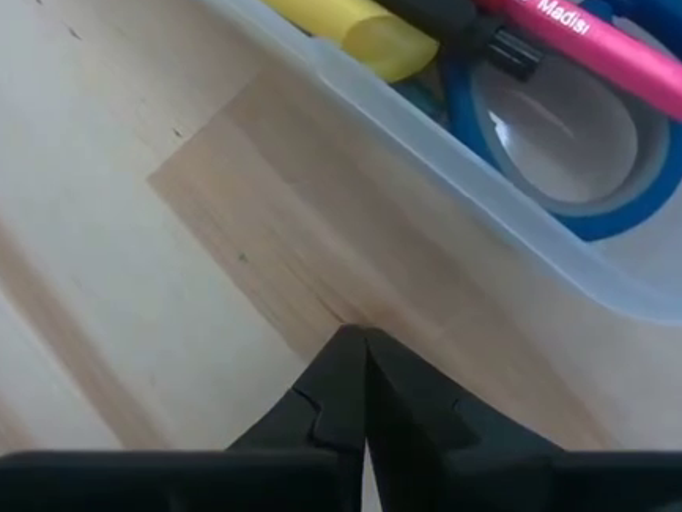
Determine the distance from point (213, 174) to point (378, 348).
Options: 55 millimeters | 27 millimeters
55 millimeters
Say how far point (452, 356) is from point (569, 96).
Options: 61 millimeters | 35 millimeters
61 millimeters
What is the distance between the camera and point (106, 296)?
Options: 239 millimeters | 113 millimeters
113 millimeters
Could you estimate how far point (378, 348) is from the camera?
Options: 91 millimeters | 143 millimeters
91 millimeters
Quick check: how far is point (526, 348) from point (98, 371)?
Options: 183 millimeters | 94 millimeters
94 millimeters
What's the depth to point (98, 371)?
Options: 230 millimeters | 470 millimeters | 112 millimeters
112 millimeters
